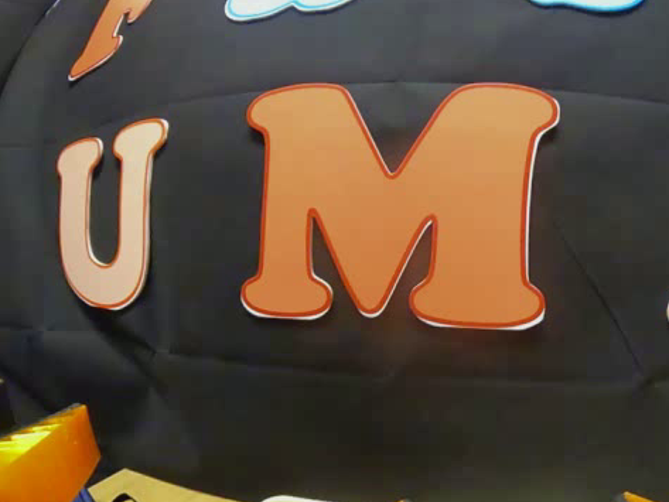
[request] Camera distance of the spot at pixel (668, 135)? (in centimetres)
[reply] 40.9 cm.
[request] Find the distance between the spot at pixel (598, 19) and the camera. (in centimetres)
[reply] The depth is 44.6 cm.
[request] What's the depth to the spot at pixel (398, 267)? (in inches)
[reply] The depth is 20.1 in.
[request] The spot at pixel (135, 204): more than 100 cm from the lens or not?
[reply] nope
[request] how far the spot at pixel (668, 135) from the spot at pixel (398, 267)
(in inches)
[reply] I get 14.6 in.
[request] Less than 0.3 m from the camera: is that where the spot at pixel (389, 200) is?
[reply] nope
